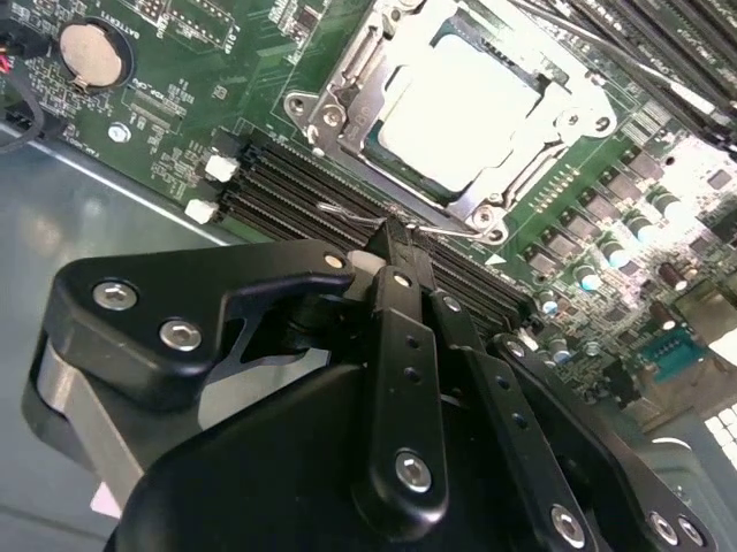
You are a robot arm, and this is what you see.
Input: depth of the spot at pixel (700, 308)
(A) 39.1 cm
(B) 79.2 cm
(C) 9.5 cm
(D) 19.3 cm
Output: D
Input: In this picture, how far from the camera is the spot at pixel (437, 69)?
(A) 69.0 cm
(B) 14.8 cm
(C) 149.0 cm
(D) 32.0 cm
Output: B
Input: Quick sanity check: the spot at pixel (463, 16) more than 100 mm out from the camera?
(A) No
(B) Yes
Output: B
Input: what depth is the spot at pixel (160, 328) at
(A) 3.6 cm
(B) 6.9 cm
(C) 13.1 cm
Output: B
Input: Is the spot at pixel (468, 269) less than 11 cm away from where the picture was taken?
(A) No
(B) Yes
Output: A
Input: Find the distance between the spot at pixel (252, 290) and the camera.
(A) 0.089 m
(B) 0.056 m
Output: A
